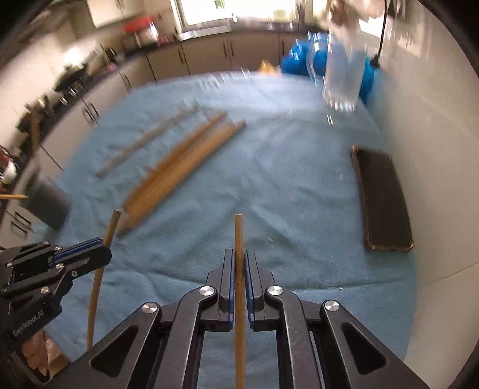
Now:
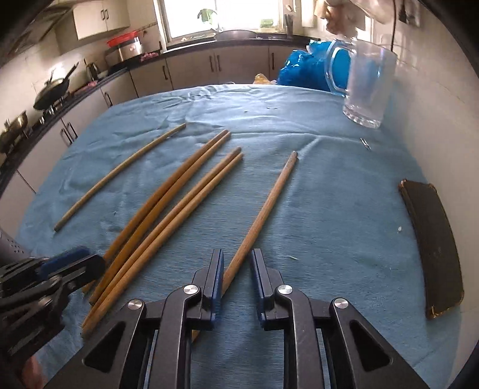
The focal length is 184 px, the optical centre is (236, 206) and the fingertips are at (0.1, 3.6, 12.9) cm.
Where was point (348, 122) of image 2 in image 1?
[323, 106]
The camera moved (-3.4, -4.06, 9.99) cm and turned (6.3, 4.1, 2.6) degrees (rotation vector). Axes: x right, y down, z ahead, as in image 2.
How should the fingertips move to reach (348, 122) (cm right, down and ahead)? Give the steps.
Same point in image 1: (323, 106)
Lens distortion: too large to triangulate
Depth by eye ≈ 23.1 cm
Right of the camera ≈ 18.0 cm
Down from the camera ≈ -13.4 cm
From the fingertips = (right, down, depth) - fingertips = (18.0, -13.4, 23.1) - (0.1, 3.6, 12.9) = (17.9, -17.0, 10.2) cm
Between the fingers? no
